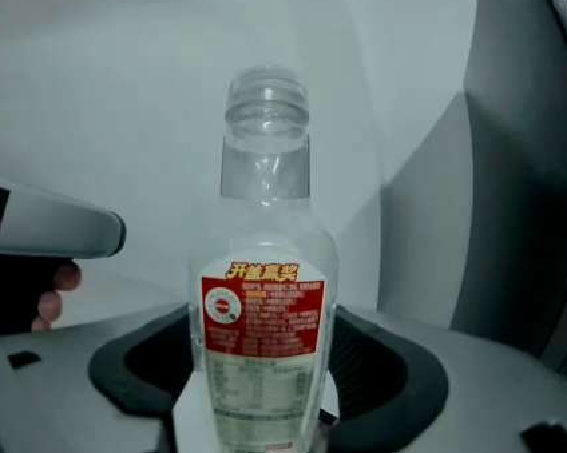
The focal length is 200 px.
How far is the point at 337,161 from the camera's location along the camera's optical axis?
39.9cm

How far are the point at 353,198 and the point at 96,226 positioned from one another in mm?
404

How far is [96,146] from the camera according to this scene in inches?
6.33

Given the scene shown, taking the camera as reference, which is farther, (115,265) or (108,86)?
(115,265)

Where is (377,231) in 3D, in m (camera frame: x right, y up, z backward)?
(0.186, -0.012, -0.385)

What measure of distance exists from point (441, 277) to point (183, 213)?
509mm

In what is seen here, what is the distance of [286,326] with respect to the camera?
6.4 centimetres

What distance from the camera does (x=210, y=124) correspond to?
256 millimetres

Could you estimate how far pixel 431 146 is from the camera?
33.4 centimetres

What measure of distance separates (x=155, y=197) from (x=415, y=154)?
1.511 ft

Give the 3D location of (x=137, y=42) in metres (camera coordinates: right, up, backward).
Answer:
(-0.184, 0.234, -0.157)

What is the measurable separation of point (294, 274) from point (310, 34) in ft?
1.60

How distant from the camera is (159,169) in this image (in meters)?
0.22

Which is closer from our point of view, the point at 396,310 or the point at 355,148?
the point at 355,148

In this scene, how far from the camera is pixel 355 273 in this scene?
0.44m

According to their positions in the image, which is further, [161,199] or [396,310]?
[396,310]

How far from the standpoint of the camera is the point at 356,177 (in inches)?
15.12
